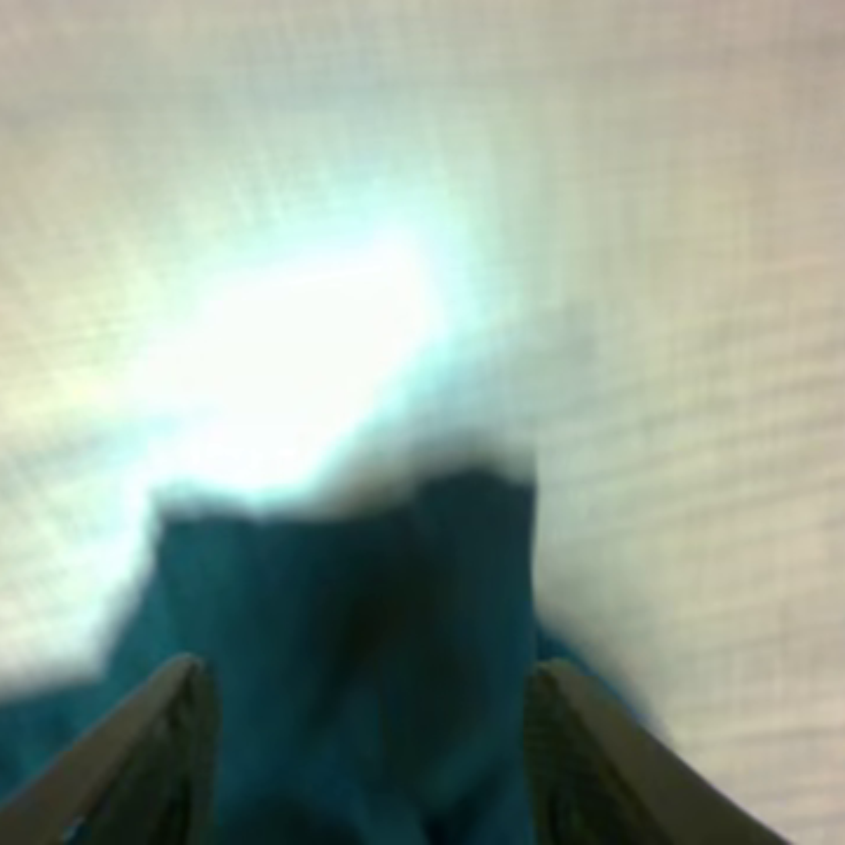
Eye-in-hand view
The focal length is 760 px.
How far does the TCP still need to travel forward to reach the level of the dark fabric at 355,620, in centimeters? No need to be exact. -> ~11 cm.
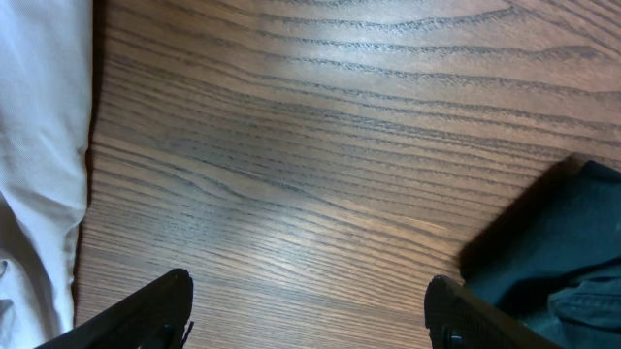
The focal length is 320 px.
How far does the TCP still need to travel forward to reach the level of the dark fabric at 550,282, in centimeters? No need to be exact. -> ~7 cm.
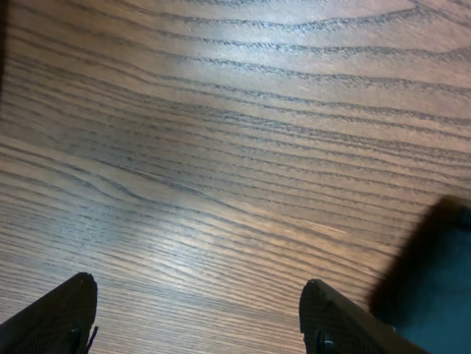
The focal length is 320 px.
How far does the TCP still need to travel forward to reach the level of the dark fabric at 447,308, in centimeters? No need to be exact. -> ~7 cm.
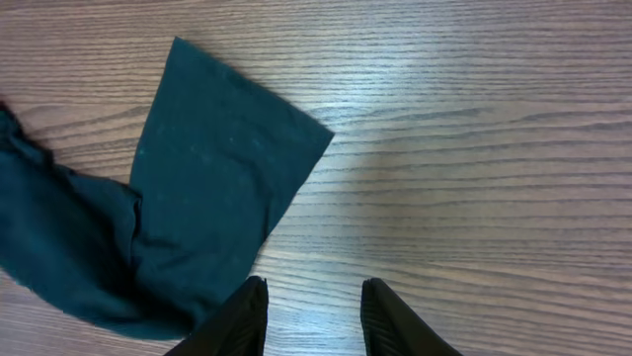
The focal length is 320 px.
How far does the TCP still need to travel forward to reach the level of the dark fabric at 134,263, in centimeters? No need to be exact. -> ~16 cm.
